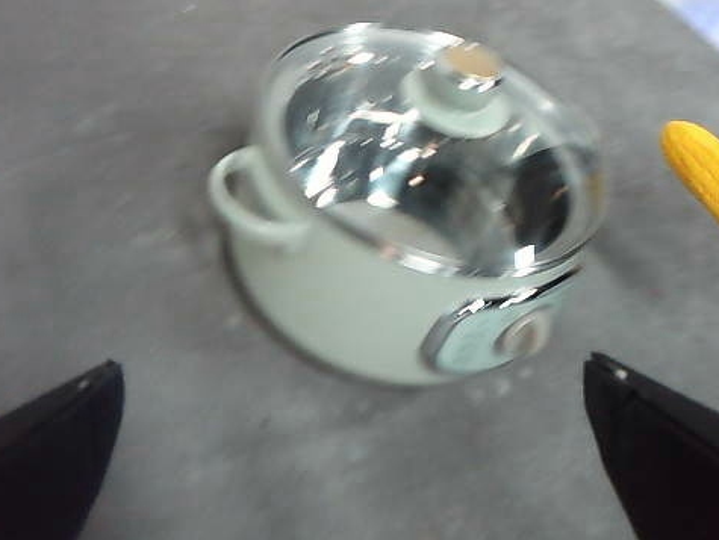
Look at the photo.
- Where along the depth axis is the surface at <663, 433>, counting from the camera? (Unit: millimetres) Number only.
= 106
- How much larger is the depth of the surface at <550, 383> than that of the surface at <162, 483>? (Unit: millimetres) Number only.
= 120
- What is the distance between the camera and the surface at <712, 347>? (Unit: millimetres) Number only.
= 590
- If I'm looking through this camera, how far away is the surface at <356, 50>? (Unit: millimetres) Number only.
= 492
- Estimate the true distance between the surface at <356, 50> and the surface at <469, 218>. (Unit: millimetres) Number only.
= 162
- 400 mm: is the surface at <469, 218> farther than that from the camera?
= yes
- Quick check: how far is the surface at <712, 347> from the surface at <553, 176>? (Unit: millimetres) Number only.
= 225
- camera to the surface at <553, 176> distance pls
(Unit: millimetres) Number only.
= 499
